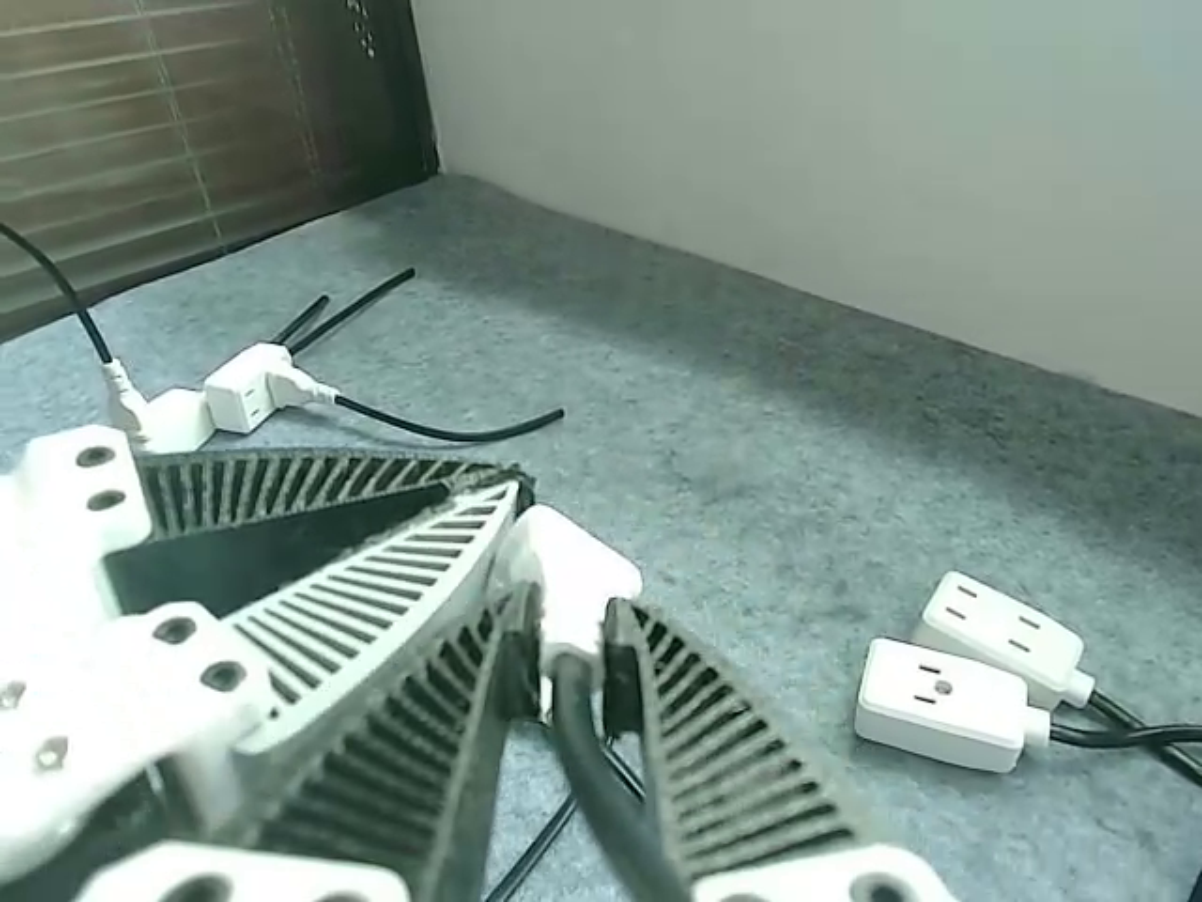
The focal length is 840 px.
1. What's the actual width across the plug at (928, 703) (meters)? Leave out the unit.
0.032
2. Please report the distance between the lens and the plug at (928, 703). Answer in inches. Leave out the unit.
10.4
